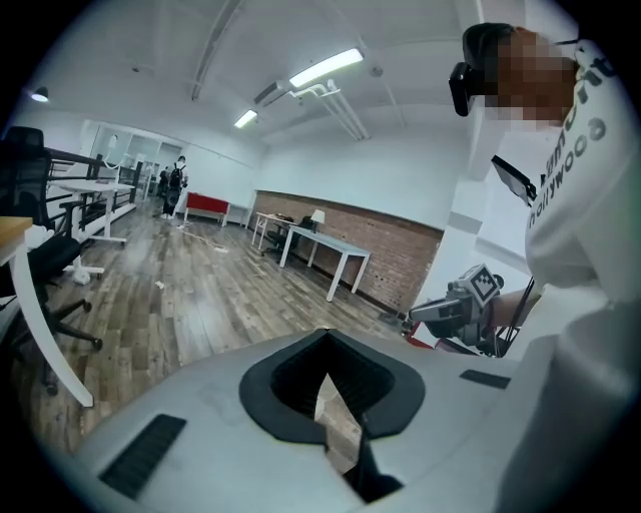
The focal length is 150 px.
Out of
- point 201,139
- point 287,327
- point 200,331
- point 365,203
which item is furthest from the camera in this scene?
point 201,139

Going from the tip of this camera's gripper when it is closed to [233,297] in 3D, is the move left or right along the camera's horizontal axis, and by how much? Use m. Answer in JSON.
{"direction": "left", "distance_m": 0.902}

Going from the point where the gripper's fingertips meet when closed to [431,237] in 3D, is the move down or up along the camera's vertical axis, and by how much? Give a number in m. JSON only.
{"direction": "up", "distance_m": 0.304}

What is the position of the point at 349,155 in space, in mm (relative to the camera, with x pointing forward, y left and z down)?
(2632, -479, -1955)

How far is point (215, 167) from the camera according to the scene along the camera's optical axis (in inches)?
145.29

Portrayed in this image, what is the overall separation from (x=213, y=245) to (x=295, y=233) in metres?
1.553

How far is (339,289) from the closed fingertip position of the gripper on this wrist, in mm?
2483

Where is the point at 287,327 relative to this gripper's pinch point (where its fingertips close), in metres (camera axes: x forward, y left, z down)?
(1.126, 0.328, 0.574)

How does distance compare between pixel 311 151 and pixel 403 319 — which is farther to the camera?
pixel 311 151

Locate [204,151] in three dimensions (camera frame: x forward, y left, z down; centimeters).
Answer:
(323.8, 351.5, -306.0)

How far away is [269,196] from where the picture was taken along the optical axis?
438.0cm

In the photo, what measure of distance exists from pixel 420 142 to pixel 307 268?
119.43 inches

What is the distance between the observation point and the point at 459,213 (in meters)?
1.418

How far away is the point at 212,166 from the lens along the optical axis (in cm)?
360.9

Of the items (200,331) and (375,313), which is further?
(375,313)

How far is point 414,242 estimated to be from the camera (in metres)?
2.031

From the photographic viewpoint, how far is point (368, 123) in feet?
7.601

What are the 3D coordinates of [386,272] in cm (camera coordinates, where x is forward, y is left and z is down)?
(226.7, -96.3, 25.6)

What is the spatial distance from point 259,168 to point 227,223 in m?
2.255

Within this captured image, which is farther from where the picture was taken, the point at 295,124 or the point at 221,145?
the point at 221,145

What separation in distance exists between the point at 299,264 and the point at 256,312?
190.1 cm

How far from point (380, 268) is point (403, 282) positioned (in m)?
0.417

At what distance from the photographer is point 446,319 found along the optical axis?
0.237m

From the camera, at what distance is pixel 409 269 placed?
81.14 inches

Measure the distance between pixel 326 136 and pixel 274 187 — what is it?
77.87 inches

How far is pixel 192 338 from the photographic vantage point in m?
0.728

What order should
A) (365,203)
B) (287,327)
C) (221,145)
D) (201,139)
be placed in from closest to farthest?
(287,327), (365,203), (201,139), (221,145)
